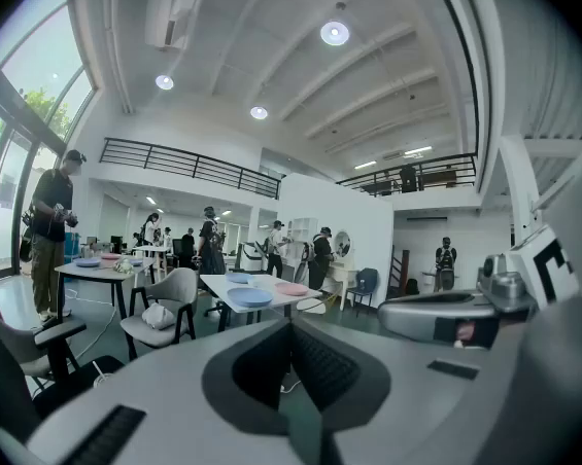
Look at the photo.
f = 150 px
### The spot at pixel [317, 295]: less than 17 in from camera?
no

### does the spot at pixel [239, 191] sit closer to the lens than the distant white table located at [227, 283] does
no

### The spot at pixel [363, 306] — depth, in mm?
roughly 2784 mm

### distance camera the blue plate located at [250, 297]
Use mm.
roughly 807 mm

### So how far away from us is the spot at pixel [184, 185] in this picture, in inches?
roughly 156 in

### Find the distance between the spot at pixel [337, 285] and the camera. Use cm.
roughly 323 cm

